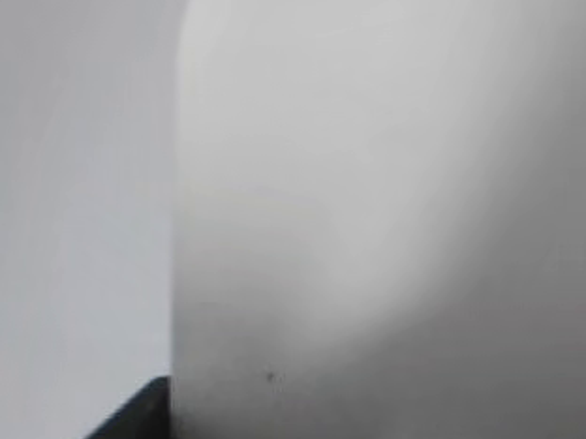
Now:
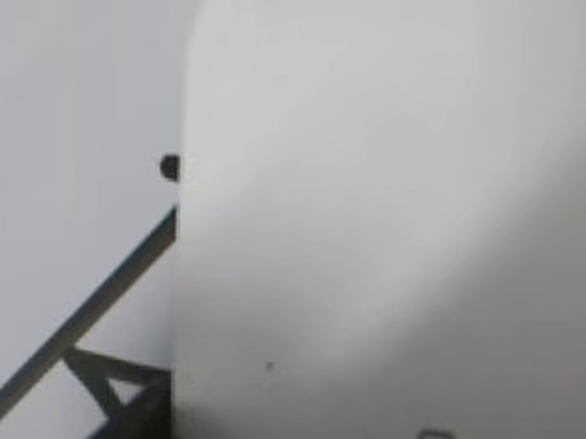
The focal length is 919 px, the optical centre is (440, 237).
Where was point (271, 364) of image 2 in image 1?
moved
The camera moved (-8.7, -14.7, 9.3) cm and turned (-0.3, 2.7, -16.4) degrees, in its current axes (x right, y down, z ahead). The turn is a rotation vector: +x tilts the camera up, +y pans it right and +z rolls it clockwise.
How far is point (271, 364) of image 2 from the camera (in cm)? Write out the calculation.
Same point in image 1: it moved, so can't triangulate
Estimated depth: about 10.2 cm
